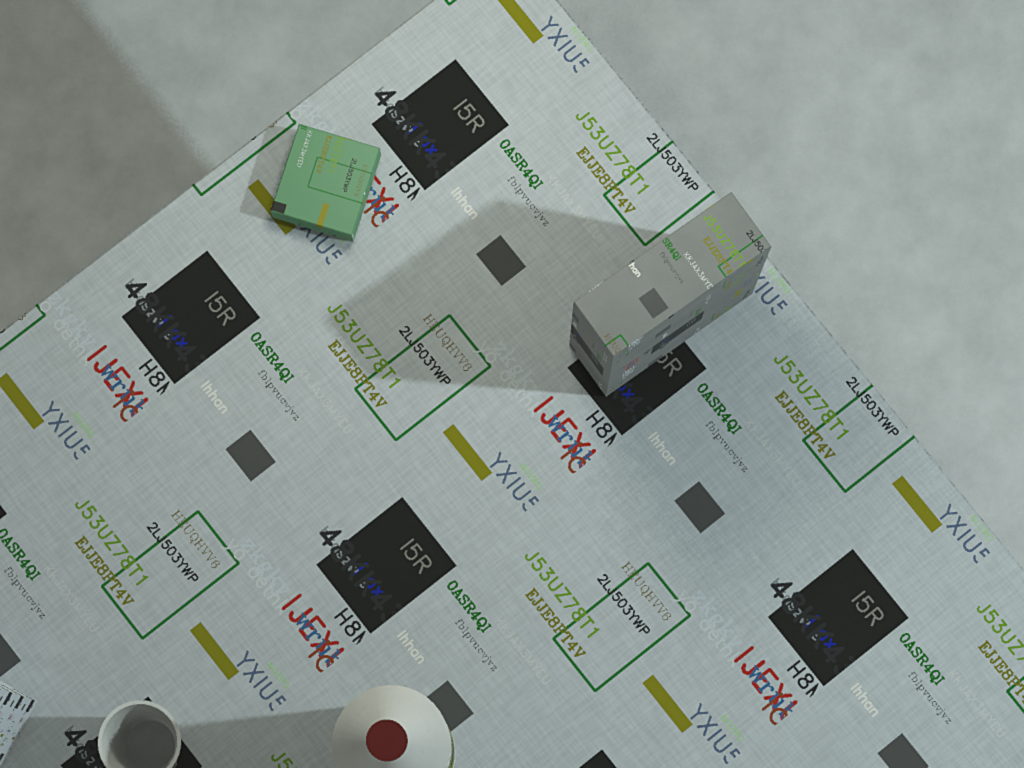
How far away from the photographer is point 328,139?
2680 millimetres

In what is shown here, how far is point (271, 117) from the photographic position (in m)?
3.359

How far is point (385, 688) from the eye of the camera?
240.5cm

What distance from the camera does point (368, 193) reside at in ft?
8.850

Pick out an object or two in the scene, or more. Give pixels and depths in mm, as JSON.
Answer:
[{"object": "bottle", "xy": [392, 731], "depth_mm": 2327}]

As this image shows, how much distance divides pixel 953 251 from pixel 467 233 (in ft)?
2.653

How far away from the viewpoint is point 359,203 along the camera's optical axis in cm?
267.2

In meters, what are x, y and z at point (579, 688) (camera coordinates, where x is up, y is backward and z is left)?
(-0.250, -2.641, -0.055)

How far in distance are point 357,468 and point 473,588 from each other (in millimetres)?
139

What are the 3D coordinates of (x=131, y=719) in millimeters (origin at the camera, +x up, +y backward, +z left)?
(-272, -2606, 308)

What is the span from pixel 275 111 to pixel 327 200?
70.6 cm

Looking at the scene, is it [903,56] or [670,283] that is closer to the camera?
[670,283]

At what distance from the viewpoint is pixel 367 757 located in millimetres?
2355

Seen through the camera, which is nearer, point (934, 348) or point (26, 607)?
point (26, 607)

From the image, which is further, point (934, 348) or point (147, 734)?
point (934, 348)

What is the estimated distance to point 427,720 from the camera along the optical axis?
2.385 meters

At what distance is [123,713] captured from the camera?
8.447ft

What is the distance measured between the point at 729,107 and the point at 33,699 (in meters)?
1.102
